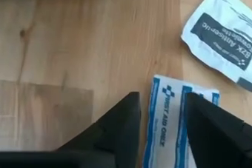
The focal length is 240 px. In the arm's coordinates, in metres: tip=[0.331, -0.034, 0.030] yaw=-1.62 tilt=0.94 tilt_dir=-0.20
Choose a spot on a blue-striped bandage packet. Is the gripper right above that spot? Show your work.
Blue-striped bandage packet: at (166, 142)
Where the gripper would land: (160, 108)
Gap right in the picture ≈ 0.003 m
Gap up in the picture ≈ -0.015 m
Picture right, in the arm's axes = (cos(yaw), sin(yaw)) = (cos(-1.62), sin(-1.62)) = (-0.049, -0.999)
Picture up, in the arm's axes = (-sin(yaw), cos(yaw)) = (0.999, -0.049)
Move = gap right × picture right + gap up × picture up = 0.003 × (-0.049, -0.999) + (-0.015) × (0.999, -0.049) = (-0.015, -0.002) m
New position = tip + move = (0.331, -0.034) + (-0.015, -0.002) = (0.316, -0.036) m
Distance to move = √((-0.015)² + (-0.002)²) = 0.015 m
Lined up (within 0.02 m)? 0.015 < 0.02, so yes
